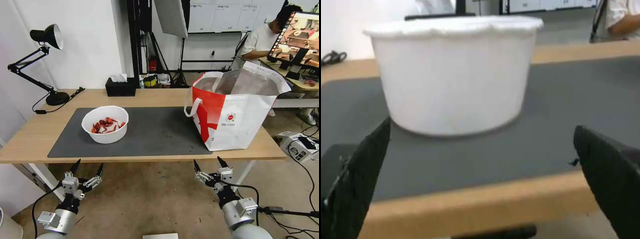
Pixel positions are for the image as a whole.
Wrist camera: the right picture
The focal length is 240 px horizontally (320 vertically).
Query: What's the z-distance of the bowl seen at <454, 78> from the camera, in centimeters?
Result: Roughly 24.4 cm.
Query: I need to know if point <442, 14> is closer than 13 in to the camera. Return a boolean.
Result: False
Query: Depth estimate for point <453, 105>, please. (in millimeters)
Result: Roughly 255 mm.
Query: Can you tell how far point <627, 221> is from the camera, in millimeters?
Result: Roughly 92 mm.
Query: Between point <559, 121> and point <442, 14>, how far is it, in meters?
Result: Roughly 0.513 m.
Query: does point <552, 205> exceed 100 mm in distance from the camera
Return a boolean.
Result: True
